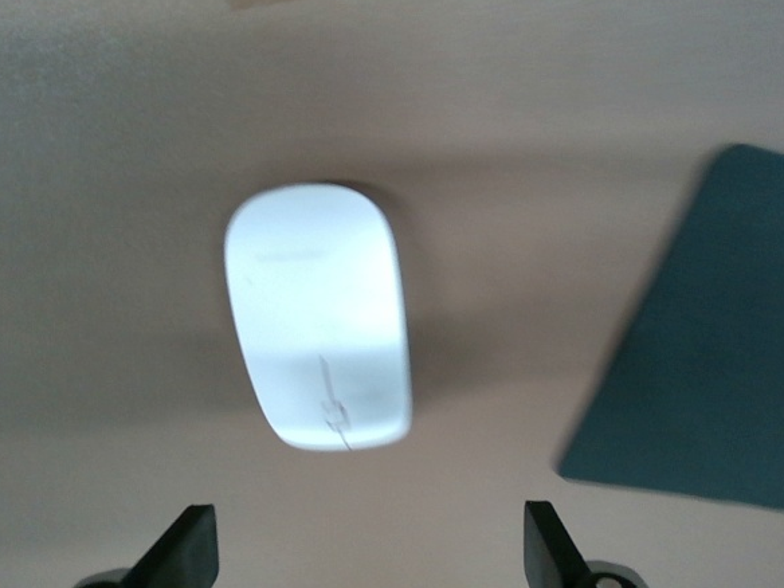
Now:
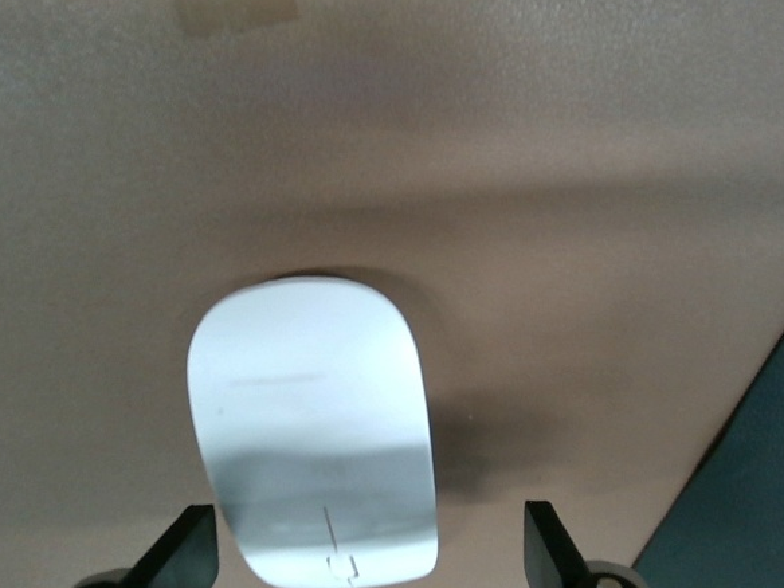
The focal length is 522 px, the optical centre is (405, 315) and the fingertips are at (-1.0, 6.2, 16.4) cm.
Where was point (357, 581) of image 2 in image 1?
[352, 443]
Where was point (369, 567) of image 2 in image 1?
[360, 429]
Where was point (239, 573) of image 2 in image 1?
[261, 433]
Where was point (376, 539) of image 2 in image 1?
[364, 402]
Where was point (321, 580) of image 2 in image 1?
[324, 440]
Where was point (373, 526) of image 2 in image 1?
[361, 392]
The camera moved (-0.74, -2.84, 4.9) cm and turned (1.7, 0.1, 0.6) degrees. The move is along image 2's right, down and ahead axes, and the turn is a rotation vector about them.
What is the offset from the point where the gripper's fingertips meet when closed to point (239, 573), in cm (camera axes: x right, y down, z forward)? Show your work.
Match in image 1: (261, 433)
Lens distortion: small
With the camera's turn undone = (261, 433) rotated by (-1.7, -0.1, -0.6) degrees = (260, 451)
Shift in y = 451 - 573 = -122 px
Pixels from centre = 451 - 315 = 136 px
Depth = (focal length · move down - pixels from centre · move ahead) / shift = (522 · (-2.84) - 136 · 4.9) / (-122) = (-1482.48 - 666.4) / (-122) = -2148.88 / (-122) = 17.6 cm
Right of the camera = (x - centre x) · depth / focal length = (239 - 405) · 17.6 / 522 = -5.6 cm
Down from the camera = (y - centre y) · depth / focal length = (573 - 315) · 17.6 / 522 = 8.7 cm
Offset = (right, down, depth) - fingertips = (-5.6, 8.7, 17.6) - (-1.0, 6.2, 16.4) = (-4.6, 2.5, 1.2) cm
Is that point where the fingertips would close? no
